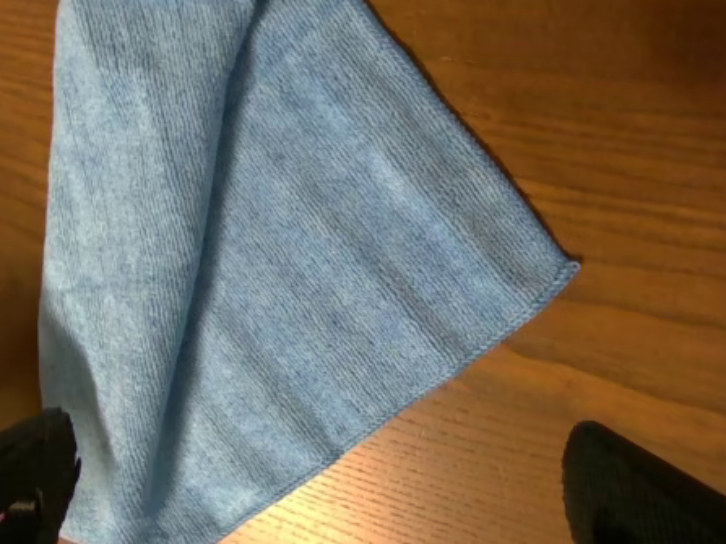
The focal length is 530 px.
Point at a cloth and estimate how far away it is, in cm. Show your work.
Location: (301, 252)
Endpoints: (44, 265), (574, 265)
Span in the image = 574 - 44 = 530 px
Physical span ~ 24.3 cm
Depth = focal length * physical span / span in the image = 530 * 24.3 / 530 = 24.3 cm
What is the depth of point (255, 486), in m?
0.249
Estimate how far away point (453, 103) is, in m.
0.208
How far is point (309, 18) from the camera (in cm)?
21.9
